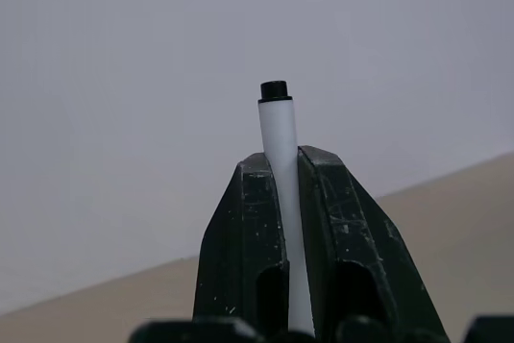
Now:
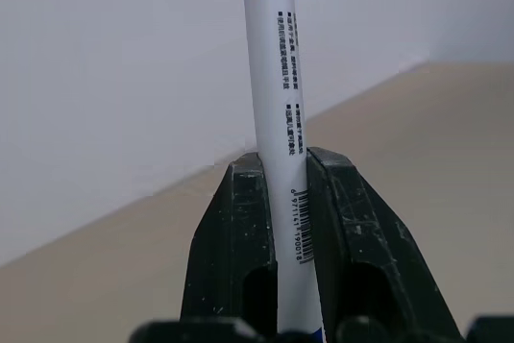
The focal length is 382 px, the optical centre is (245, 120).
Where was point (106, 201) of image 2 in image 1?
[164, 255]
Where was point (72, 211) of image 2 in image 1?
[131, 260]
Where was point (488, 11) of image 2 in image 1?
out of view
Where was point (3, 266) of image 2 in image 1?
[59, 302]
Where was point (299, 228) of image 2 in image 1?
moved
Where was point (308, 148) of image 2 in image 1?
on the gripper
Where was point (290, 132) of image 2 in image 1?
moved
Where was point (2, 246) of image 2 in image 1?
[62, 281]
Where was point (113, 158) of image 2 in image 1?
[179, 213]
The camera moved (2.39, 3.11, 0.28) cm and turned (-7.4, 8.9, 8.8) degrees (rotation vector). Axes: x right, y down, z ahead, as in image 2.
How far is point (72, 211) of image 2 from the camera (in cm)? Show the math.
Match in image 1: (131, 260)
Lens distortion: small
Corrected for the turn = (131, 260) rotated by (7.4, -8.9, -8.8) degrees = (89, 233)
Shift in y = 233 - 211 = 22 px
Pixels from centre = 233 - 120 = 113 px
Depth = (focal length * move down - pixels from centre * move ahead) / shift = (382 * 3.11 - 113 * 0.28) / 22 = (1188.02 - 31.64) / 22 = 1156.38 / 22 = 52.6 cm
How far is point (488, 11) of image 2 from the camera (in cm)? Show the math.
Match in image 1: out of view, so can't triangulate
Depth by eye ≈ 88.4 cm
